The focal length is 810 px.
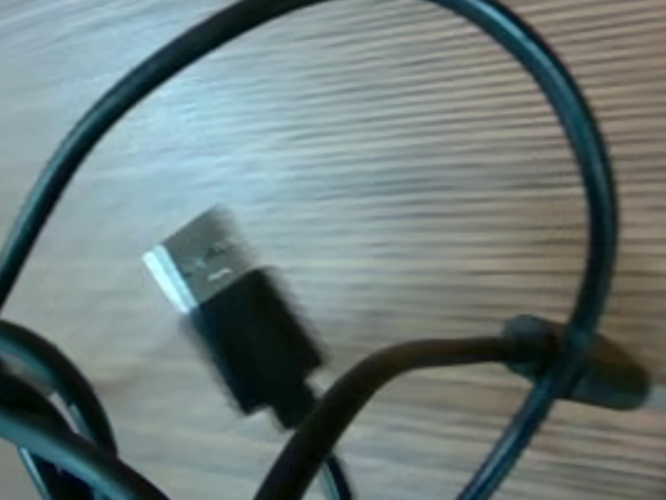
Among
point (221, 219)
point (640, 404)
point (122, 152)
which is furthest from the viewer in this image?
point (122, 152)

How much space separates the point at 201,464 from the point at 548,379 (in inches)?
3.58

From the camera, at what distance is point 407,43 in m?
0.17

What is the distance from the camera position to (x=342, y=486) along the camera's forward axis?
0.18 metres

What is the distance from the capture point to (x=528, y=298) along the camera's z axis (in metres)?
0.16

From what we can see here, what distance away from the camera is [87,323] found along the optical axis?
21.6cm

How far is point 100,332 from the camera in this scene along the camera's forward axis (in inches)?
8.42

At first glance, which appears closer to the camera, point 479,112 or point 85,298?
point 479,112

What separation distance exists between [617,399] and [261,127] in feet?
0.31

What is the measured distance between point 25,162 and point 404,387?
0.13m

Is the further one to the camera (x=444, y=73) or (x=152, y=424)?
(x=152, y=424)

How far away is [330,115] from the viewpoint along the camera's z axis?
7.07 inches

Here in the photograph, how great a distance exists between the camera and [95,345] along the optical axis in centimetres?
21.5

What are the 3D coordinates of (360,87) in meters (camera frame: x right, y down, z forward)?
(0.005, -0.034, 0.176)

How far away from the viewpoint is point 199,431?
0.659 feet

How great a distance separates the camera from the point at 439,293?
0.17 meters

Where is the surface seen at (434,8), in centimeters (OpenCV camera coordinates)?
(2.0, -4.8, 16.8)

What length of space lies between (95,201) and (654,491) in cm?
14.6

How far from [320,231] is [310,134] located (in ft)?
0.07

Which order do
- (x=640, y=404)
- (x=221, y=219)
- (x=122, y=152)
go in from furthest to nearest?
(x=122, y=152)
(x=221, y=219)
(x=640, y=404)

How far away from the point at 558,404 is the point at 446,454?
0.084 feet

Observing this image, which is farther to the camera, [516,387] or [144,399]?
[144,399]

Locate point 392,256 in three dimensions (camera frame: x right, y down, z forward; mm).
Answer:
(12, 1, 175)
